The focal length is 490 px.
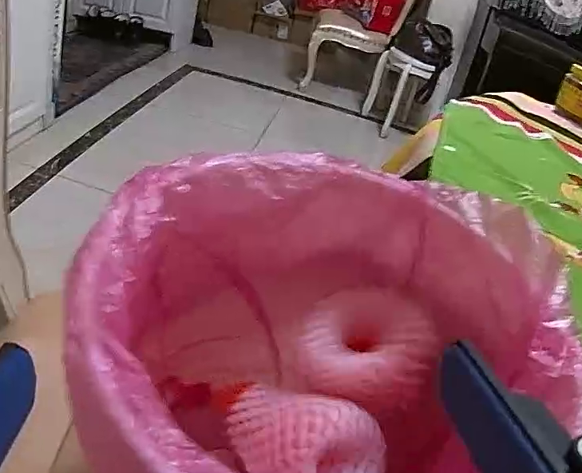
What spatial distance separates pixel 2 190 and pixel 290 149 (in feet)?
5.938

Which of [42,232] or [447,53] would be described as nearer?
[42,232]

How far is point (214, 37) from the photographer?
11.519 feet

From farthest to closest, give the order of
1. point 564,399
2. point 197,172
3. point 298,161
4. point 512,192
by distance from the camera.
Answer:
point 512,192 → point 298,161 → point 197,172 → point 564,399

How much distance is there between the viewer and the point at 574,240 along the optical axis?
0.407 metres

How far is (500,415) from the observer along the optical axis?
8.8 cm

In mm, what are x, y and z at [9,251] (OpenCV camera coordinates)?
(-340, 21, 528)

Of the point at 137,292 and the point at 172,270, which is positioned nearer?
the point at 137,292

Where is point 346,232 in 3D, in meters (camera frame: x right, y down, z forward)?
(0.036, -0.003, 0.316)

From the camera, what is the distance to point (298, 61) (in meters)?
3.432

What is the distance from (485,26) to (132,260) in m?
2.604

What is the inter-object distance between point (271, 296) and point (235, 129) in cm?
203.2

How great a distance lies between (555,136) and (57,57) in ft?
5.950

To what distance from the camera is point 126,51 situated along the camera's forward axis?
279.6cm

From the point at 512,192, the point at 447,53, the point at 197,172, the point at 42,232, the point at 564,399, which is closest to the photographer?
the point at 564,399

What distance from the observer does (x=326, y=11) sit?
2874 mm

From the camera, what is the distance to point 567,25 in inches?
84.21

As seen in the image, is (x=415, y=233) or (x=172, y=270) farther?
(x=415, y=233)

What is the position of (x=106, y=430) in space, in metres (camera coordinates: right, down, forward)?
(-0.053, 0.058, 0.131)

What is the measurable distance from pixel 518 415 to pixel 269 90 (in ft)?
9.419

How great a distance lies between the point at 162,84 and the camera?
2.534 metres

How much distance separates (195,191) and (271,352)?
167mm

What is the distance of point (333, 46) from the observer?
9.730ft
